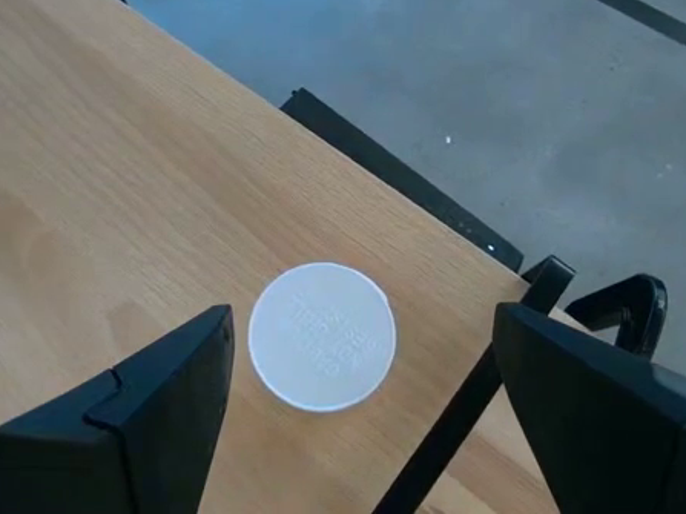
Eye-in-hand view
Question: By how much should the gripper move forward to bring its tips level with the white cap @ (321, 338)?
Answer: 1.3 in

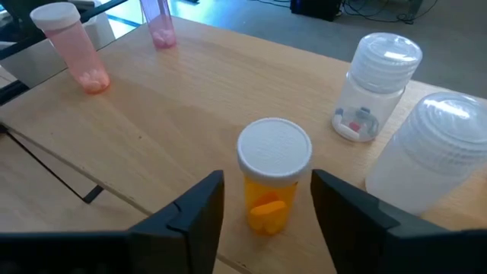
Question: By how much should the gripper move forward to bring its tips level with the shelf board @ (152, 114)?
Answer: 3.2 in

